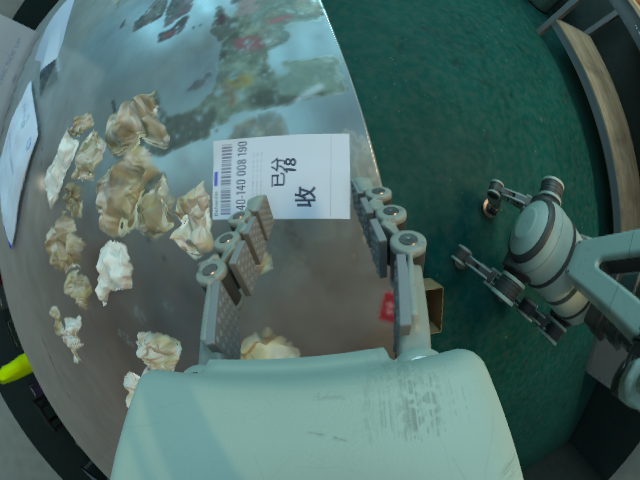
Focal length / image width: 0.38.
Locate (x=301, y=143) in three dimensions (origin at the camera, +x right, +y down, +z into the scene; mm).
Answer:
(-16, -85, 204)

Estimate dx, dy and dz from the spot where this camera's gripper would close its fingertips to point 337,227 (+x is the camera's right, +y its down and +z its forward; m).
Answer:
(0.021, 0.006, 0.061)

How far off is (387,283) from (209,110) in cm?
24.3

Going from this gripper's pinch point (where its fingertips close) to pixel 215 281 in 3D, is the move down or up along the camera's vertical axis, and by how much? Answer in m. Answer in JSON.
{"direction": "down", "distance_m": 0.033}

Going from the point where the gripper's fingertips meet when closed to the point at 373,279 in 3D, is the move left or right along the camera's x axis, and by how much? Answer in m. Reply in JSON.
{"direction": "right", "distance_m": 0.054}

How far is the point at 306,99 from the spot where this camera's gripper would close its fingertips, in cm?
12.5

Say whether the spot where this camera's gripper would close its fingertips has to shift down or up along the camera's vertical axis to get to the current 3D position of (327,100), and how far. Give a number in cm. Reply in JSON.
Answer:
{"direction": "up", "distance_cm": 11.2}

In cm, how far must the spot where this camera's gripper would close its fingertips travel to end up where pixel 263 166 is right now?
8.9

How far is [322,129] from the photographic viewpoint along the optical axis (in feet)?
0.661

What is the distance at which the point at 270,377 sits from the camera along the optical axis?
1.72 inches

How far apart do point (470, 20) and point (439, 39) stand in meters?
0.375

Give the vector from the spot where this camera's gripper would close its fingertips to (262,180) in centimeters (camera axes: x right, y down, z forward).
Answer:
(-4.5, -3.7, 6.0)

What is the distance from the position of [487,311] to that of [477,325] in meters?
0.088

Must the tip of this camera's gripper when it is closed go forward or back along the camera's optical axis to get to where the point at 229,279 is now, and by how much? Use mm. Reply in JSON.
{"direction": "back", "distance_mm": 48}

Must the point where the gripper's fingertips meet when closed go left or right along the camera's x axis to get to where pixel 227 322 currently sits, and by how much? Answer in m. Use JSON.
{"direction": "left", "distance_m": 0.029}

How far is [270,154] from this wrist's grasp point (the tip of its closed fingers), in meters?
0.092

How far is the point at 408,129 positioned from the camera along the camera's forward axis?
3.099 feet

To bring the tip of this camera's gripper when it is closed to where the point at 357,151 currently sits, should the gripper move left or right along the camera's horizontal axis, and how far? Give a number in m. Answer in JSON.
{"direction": "right", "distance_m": 0.039}

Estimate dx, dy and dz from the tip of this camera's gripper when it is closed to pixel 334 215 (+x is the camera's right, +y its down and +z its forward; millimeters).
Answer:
(18, -5, 59)

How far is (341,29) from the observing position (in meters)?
0.905
